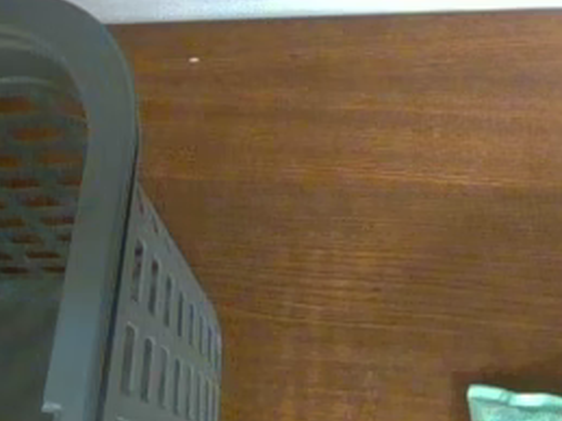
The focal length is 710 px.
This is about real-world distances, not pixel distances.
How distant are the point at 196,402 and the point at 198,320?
0.046m

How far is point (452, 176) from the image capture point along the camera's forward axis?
0.505 metres

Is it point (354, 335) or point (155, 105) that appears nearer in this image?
point (354, 335)

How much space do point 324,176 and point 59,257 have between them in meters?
0.199

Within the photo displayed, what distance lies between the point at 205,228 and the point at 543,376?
25.6 cm

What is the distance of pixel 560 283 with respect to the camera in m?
0.460

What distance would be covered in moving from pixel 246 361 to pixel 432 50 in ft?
0.907

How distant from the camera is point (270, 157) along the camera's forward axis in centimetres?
54.5

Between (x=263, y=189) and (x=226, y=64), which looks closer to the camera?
(x=263, y=189)

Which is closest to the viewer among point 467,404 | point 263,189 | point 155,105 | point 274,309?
point 467,404

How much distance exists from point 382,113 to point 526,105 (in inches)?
4.10

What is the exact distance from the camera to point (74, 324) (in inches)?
8.13

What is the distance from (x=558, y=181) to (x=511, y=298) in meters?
0.091

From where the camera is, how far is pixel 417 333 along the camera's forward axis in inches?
18.41

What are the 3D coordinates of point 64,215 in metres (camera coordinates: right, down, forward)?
(-0.133, 0.003, 0.431)

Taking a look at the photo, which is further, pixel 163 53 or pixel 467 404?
pixel 163 53

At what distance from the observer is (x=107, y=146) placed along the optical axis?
8.89 inches

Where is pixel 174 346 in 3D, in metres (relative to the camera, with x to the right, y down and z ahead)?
(-0.052, 0.066, 0.344)

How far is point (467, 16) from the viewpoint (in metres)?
0.555

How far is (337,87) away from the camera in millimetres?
556

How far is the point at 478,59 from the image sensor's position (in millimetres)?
538

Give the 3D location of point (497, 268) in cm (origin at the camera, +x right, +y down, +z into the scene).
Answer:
(14.5, 3.8, 47.3)

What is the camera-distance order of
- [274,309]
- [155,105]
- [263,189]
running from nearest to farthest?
[274,309], [263,189], [155,105]
